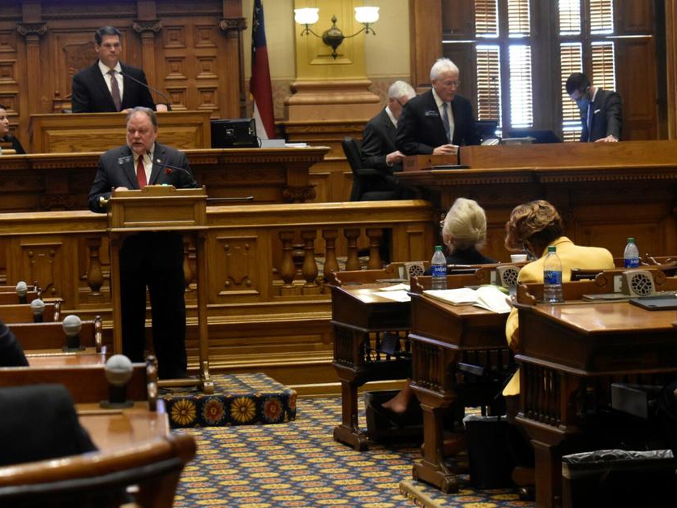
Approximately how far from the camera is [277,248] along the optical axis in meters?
8.52

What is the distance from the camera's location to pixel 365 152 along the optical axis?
9423mm

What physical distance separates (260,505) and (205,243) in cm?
266

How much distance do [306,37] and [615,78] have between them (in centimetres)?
365

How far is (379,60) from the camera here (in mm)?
13159

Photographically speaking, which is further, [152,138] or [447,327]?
[152,138]

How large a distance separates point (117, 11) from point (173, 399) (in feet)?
23.6

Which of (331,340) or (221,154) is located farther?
(221,154)

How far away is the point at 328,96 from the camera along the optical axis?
12.8 m

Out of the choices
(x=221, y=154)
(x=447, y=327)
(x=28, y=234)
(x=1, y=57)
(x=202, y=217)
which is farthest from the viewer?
(x=1, y=57)

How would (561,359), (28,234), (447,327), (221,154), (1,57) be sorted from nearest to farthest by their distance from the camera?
(561,359) < (447,327) < (28,234) < (221,154) < (1,57)

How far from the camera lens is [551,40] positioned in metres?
13.9

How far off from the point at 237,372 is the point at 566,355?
12.6ft

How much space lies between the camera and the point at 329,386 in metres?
7.59

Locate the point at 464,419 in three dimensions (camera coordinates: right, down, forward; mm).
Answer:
(546, 712, 5273)

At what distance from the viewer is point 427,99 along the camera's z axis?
344 inches

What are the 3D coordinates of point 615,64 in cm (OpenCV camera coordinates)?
(316, -216, 1394)

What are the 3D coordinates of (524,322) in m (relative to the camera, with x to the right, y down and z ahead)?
(0.66, 0.24, 4.34)

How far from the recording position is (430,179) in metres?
7.87

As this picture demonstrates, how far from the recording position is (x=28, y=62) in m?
12.5

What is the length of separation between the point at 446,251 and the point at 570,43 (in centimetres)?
756

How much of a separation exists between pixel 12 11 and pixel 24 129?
1228 millimetres
